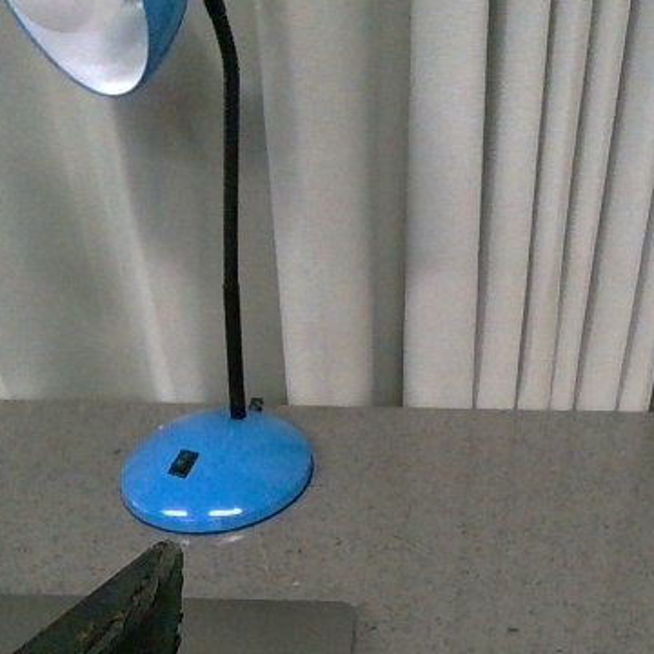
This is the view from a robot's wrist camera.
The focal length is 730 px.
For the next grasp on the blue-shaded lamp, shift left or shift right?
Answer: left
Going 0.58 meters along the direction the fingers point: short of the blue-shaded lamp still?
Answer: nope
